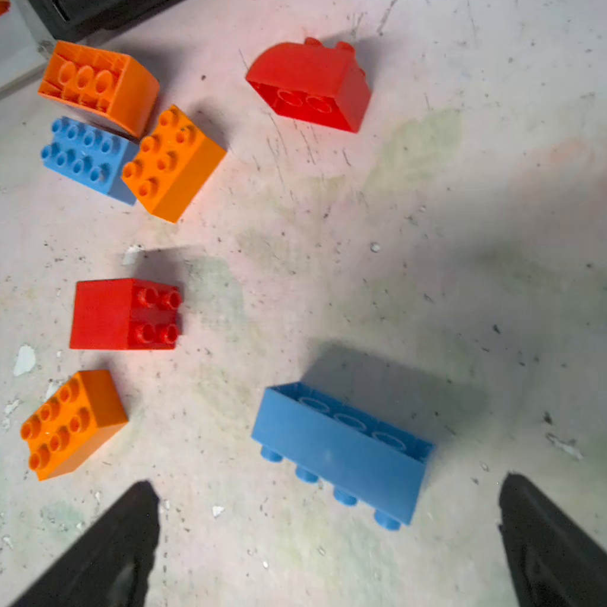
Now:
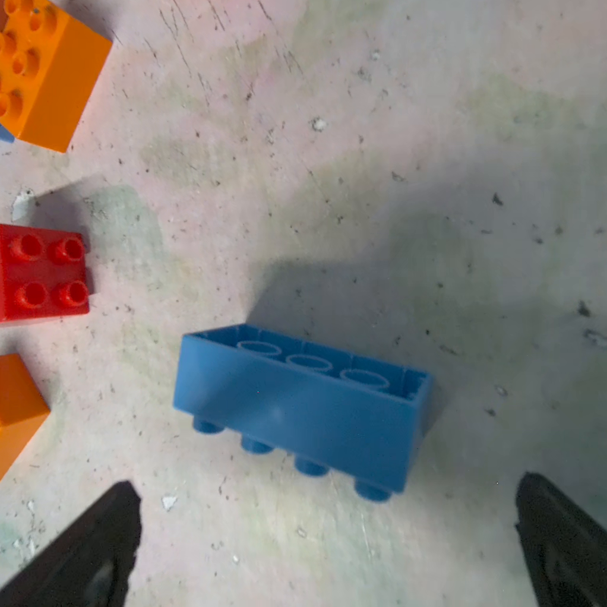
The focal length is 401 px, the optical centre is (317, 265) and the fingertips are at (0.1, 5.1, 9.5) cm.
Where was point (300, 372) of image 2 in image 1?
[345, 428]
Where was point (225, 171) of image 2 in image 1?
[300, 265]
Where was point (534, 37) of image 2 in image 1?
[533, 223]
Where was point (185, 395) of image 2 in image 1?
[262, 430]
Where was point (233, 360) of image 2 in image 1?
[298, 411]
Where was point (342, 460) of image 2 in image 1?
[369, 495]
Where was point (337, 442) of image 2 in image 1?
[366, 482]
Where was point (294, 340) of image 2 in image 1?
[336, 401]
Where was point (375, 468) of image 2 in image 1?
[391, 506]
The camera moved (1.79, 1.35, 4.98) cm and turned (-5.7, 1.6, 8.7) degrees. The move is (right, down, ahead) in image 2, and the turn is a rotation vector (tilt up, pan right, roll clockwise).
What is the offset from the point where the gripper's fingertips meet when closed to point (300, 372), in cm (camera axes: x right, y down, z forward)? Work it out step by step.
Same point in image 1: (345, 428)
Lens distortion: small
Without the rotation = (345, 428) rotated by (5.7, -1.6, -8.7) degrees = (354, 378)
Disparity in x = 354 - 300 = 54 px
Pixels from centre = 354 - 317 = 37 px
Depth = (focal length * move right - pixels from centre * move ahead) / disparity = (401 * 1.79 - 37 * 4.98) / 54 = (717.79 - 184.26) / 54 = 533.53 / 54 = 9.9 cm
Right of the camera = (x - centre x) * depth / focal length = (300 - 317) * 9.9 / 401 = -0.4 cm
Down from the camera = (y - centre y) * depth / focal length = (372 - 265) * 9.9 / 401 = 2.6 cm
Offset = (right, down, depth) - fingertips = (-0.4, 2.6, 9.9) - (0.1, 5.1, 9.5) = (-0.5, -2.5, 0.4) cm
Between the fingers? no
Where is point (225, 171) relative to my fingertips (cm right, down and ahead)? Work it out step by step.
Same point in image 1: (300, 265)
Lens distortion: small
Without the rotation = (300, 265) rotated by (5.7, -1.6, -8.7) degrees = (286, 229)
Disparity in x = 286 - 225 = 61 px
Pixels from centre = 286 - 317 = -31 px
Depth = (focal length * move right - pixels from centre * move ahead) / disparity = (401 * 1.79 - (-31) * 4.98) / 61 = (717.79 - (-154.38)) / 61 = 872.17 / 61 = 14.3 cm
Right of the camera: about -3.3 cm
Down from the camera: about -3.1 cm
Offset = (right, down, depth) - fingertips = (-3.3, -3.1, 14.3) - (0.1, 5.1, 9.5) = (-3.4, -8.2, 4.8) cm
Between the fingers? no
